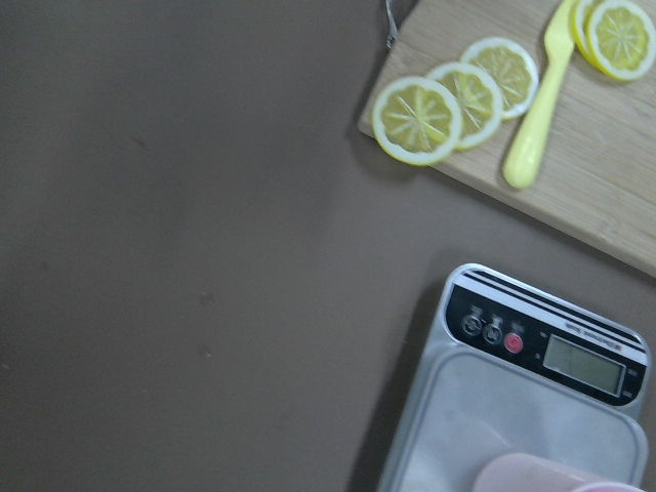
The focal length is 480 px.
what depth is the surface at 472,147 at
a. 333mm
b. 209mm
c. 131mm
a.
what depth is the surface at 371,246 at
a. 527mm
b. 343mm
b.
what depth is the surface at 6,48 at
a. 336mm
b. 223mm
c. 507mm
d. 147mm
a.
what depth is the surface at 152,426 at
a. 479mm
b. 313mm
b.
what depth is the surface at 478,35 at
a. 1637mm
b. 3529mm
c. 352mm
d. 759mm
c.
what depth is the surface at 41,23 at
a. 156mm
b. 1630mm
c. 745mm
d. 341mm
d.
